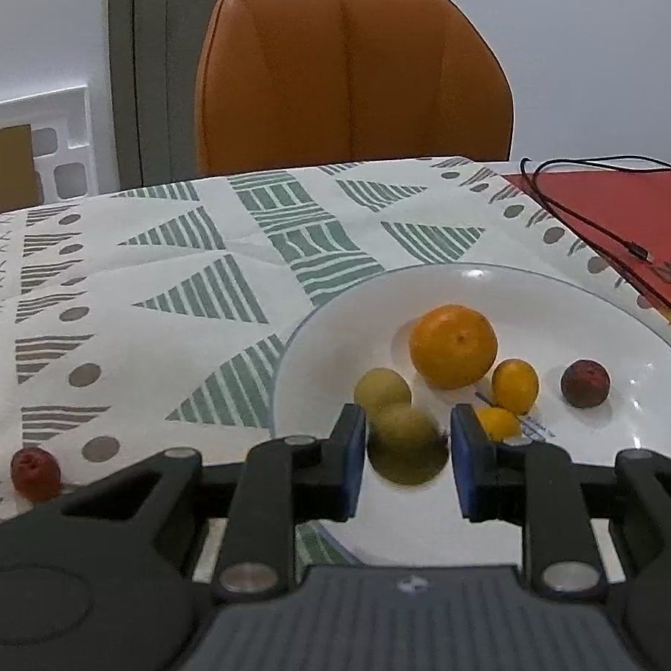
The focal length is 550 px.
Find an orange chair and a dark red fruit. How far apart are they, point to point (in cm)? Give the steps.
Orange chair: at (351, 75), depth: about 72.8 cm
Dark red fruit: at (585, 383), depth: about 26.5 cm
Gap in the image plane: about 38.5 cm
Depth gap = 72.8 - 26.5 = 46.3 cm
Total distance = sqrt(gap in the image plane^2 + depth gap^2) = sqrt(38.5^2 + 46.3^2) = 60.2 cm
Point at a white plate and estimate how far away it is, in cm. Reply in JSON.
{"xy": [638, 326], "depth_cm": 28.3}
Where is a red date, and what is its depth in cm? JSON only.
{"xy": [35, 472], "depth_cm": 17.9}
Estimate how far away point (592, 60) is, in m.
0.99
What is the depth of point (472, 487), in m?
0.10
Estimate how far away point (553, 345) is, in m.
0.29
